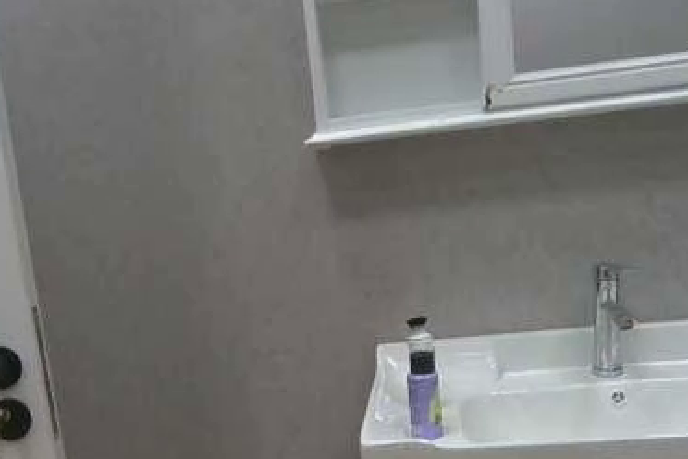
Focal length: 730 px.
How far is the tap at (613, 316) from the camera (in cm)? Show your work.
Actual size ≈ 19.1 cm
Endpoints: (612, 376), (614, 265)
Apparent size = √((614 - 612)² + (376 - 265)²) = 111 px
Depth = focal length · actual size / apparent size = 730 · 19.1 / 111 = 125.6 cm
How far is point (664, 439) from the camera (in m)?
0.847
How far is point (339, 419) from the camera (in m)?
1.400
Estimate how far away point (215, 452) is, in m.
1.454
